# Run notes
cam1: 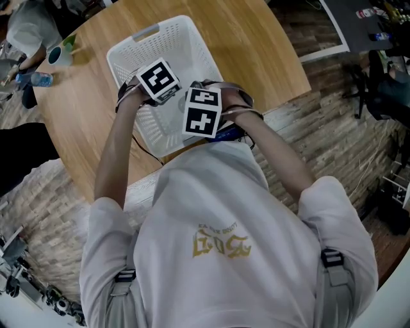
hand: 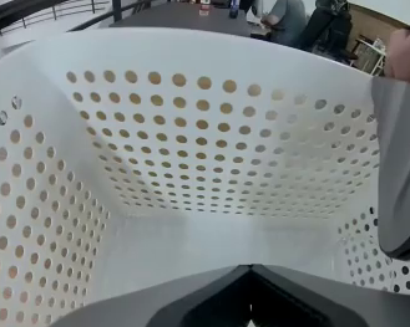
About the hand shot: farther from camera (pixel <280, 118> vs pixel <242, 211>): pixel <242, 211>
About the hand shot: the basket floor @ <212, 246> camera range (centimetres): 23
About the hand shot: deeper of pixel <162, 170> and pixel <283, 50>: pixel <162, 170>
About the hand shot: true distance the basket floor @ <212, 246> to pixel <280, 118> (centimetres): 18
